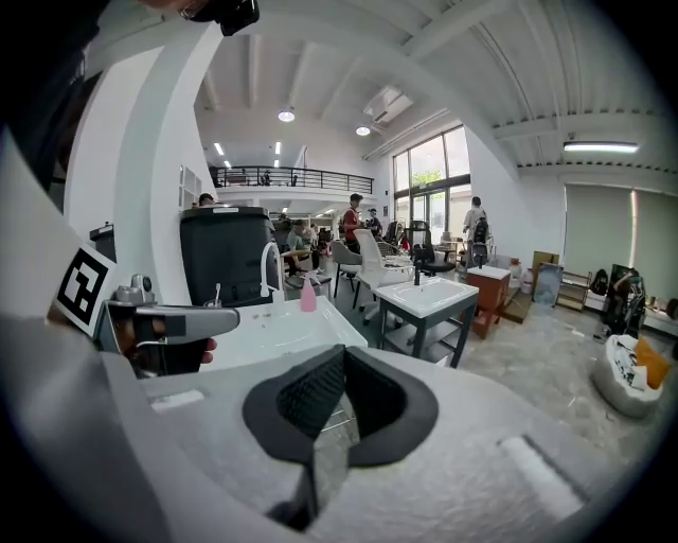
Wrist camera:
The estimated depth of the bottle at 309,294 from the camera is 79 centimetres.
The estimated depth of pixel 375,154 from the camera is 619 centimetres.
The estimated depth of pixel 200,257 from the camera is 70 centimetres.
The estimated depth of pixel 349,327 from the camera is 63 centimetres.
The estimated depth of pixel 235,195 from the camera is 501 centimetres.
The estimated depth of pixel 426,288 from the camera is 110 centimetres.
